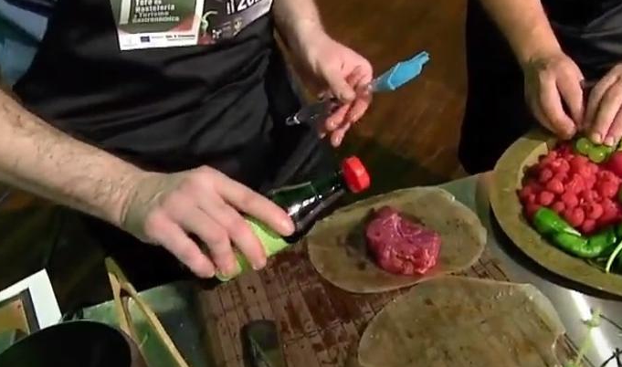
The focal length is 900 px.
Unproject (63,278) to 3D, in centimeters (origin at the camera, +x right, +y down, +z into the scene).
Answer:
(-64, 25, 233)

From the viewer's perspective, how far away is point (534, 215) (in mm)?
1006

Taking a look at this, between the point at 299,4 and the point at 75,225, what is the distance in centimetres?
138

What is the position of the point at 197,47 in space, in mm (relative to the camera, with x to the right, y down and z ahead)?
(-144, -173, 1162)

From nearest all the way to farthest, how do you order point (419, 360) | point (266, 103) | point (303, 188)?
1. point (419, 360)
2. point (303, 188)
3. point (266, 103)

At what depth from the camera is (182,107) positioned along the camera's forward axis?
1.21m

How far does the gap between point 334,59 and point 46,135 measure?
1.45ft

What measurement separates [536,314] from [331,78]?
1.52ft

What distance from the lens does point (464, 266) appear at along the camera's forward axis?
38.2 inches

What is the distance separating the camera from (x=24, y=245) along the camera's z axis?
2445 millimetres

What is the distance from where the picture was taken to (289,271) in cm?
99

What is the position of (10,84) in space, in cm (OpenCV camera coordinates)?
(-39, -13, 118)

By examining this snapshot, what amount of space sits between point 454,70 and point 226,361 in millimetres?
2151

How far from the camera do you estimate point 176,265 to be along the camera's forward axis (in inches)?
48.0

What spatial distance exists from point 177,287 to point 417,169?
1597 millimetres

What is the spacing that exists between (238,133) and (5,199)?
154cm

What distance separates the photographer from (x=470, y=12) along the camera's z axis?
165 centimetres

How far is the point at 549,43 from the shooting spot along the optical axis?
1.24 metres

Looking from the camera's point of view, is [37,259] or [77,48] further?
[37,259]

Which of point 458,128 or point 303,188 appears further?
point 458,128

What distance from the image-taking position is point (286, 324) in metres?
0.92

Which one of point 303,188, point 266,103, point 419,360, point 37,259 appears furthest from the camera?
point 37,259
